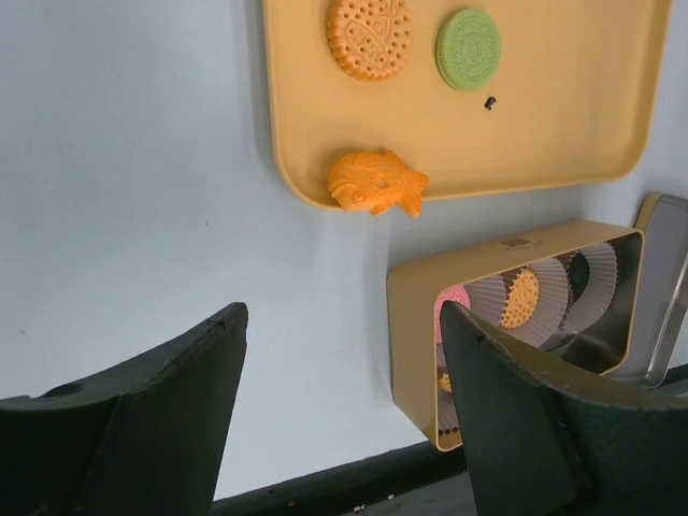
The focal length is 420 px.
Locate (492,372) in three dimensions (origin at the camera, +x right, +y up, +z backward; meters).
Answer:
(0.033, -0.025, -0.096)

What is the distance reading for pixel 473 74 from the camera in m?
0.25

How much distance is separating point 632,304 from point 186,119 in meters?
0.34

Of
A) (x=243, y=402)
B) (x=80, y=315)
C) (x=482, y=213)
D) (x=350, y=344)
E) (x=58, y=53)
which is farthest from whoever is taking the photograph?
(x=482, y=213)

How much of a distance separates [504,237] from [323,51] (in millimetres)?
182

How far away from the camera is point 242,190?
21.9 centimetres

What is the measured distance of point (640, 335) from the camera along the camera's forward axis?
431 millimetres

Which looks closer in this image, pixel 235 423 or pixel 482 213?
pixel 235 423

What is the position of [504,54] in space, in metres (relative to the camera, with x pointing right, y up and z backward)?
(0.101, 0.133, -0.267)

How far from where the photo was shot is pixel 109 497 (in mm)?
69

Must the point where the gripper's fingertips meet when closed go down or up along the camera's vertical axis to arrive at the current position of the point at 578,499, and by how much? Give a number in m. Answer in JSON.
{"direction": "down", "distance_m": 0.020}

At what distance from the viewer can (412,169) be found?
0.26 m

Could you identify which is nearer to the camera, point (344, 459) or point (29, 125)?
point (29, 125)

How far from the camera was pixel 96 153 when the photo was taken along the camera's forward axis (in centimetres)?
18.6

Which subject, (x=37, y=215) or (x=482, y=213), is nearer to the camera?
(x=37, y=215)

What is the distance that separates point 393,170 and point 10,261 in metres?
0.19

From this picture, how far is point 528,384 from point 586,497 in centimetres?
1.9

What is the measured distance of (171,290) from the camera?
216mm

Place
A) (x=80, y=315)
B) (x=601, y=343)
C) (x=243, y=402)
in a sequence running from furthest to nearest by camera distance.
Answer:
(x=601, y=343)
(x=243, y=402)
(x=80, y=315)

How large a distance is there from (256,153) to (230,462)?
0.19m

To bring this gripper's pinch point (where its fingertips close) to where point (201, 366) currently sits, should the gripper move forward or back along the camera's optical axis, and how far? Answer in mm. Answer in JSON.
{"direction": "back", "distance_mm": 45}

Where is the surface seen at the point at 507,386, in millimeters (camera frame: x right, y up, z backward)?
(33, -26, -87)

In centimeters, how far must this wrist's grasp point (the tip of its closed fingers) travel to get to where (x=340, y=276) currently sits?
10.9

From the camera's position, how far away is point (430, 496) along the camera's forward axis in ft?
1.14

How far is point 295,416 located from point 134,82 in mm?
208

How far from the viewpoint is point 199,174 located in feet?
0.68

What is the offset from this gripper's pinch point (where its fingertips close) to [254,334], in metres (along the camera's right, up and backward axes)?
(-0.052, -0.025, -0.093)
